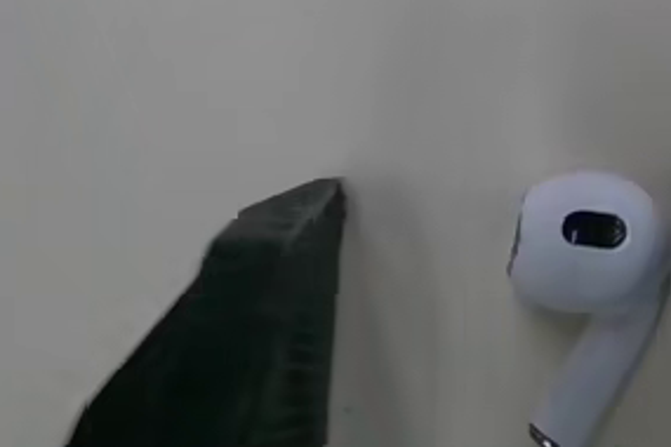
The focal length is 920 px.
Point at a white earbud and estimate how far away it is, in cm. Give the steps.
Position in the image: (592, 252)
Edges: (589, 172), (589, 443)
Apparent size = 443 − 172 = 271 px
True size ≈ 3.0 cm
Distance = focal length × true size ÷ apparent size = 920 × 3.0 ÷ 271 = 10.2 cm
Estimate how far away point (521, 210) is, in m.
0.101
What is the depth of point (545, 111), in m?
0.105
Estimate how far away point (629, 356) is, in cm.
10.1
